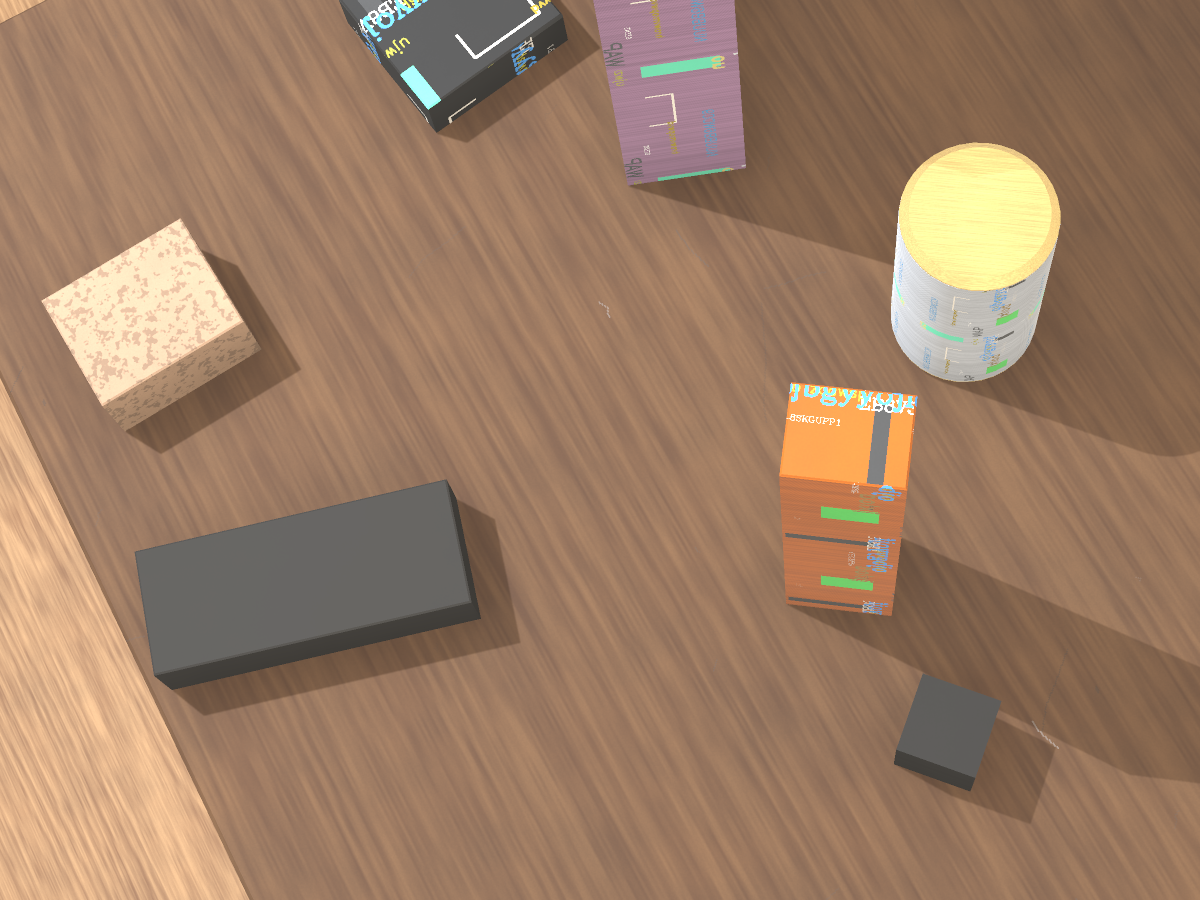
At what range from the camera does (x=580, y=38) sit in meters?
1.150

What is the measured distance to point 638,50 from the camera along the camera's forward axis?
3.266 ft

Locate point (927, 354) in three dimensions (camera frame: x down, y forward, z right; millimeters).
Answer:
(-43, 1057, 146)

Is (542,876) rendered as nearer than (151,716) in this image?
Yes

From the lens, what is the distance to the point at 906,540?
1060 millimetres

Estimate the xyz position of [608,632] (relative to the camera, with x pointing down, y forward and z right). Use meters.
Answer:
(0.082, 1.060, 0.004)

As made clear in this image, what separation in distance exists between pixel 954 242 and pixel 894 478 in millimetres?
147

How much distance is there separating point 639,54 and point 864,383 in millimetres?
192

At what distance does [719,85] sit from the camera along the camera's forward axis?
3.397 ft

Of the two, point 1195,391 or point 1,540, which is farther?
point 1,540

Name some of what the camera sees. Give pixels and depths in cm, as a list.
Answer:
- cube [946, 732]: 99.8 cm
- can [972, 260]: 96.8 cm

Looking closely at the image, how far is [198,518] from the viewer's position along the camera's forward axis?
1.093 metres

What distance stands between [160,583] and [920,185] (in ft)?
1.230

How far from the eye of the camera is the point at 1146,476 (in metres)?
1.060

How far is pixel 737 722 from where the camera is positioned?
1.042 meters

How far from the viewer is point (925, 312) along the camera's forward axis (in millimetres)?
1013

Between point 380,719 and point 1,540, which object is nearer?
point 380,719

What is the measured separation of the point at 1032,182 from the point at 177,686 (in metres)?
0.436
